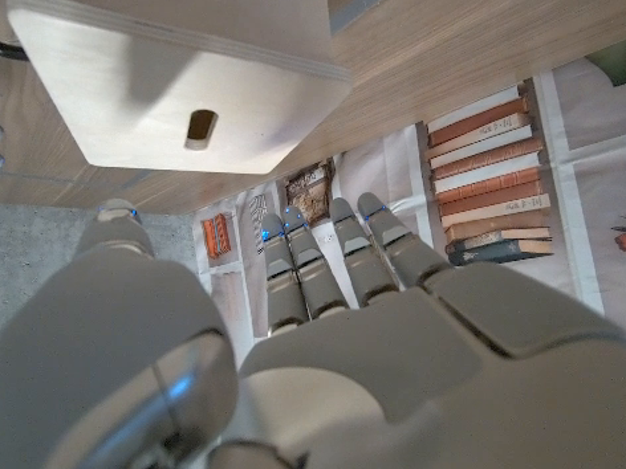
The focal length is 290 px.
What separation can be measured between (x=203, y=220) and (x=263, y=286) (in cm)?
33.1

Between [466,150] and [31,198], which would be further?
[31,198]

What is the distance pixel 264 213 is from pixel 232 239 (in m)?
0.157

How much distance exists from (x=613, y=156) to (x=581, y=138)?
1.39 inches

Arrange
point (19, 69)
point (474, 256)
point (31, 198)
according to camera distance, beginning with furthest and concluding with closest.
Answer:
point (31, 198) > point (474, 256) > point (19, 69)

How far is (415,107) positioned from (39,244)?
33.25 inches

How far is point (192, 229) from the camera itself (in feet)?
3.209

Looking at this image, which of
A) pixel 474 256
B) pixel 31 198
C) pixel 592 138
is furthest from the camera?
pixel 31 198

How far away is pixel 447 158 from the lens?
18.13 inches

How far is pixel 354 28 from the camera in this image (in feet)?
1.057

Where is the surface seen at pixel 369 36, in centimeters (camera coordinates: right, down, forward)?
(6.1, -20.2, 33.8)

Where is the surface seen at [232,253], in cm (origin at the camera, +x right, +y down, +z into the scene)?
(-23.5, 5.2, 84.1)

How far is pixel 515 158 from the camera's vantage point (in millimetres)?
408

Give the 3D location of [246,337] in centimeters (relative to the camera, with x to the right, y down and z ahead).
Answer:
(-19.1, 26.8, 81.7)

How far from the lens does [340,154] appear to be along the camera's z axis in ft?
1.912

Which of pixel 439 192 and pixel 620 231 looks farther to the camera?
pixel 439 192

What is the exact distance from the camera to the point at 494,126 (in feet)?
1.384

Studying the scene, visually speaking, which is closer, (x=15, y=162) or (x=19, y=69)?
(x=19, y=69)

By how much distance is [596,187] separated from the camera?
361 mm

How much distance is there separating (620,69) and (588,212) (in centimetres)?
14.5

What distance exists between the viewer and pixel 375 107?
489 mm

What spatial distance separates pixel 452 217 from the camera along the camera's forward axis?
459mm

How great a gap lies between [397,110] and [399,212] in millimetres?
153
